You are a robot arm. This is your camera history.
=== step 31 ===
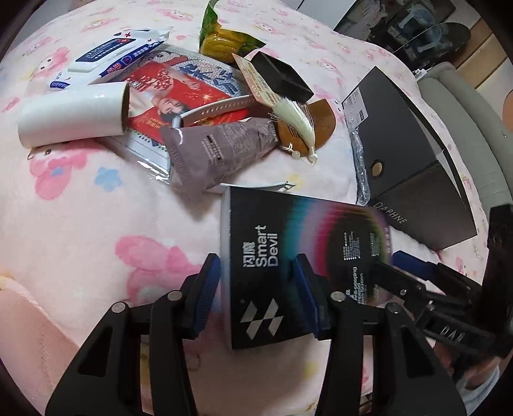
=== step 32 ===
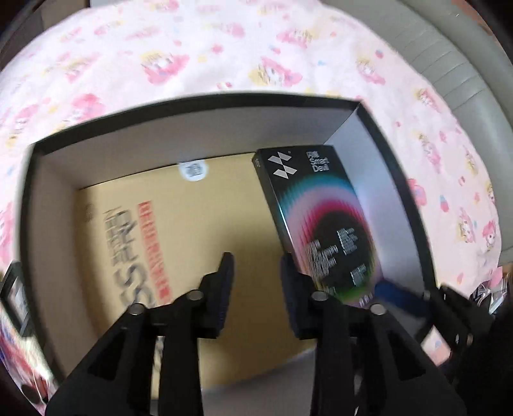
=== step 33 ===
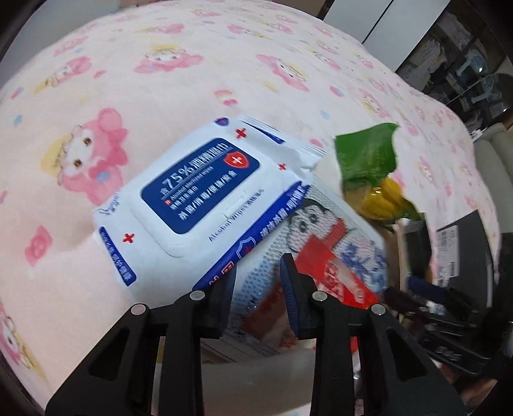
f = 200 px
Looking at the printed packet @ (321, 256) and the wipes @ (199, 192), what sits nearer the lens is the wipes.
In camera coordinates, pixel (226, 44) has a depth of twenty-three centimetres.
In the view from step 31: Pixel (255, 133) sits fifteen centimetres from the camera.
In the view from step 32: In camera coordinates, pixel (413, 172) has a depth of twenty-five centimetres.
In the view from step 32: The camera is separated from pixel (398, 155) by twenty-six centimetres.
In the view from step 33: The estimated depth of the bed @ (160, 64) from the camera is seventeen centimetres.
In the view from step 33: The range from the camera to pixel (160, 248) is ten centimetres.
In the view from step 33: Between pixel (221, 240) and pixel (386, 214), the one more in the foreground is pixel (221, 240).
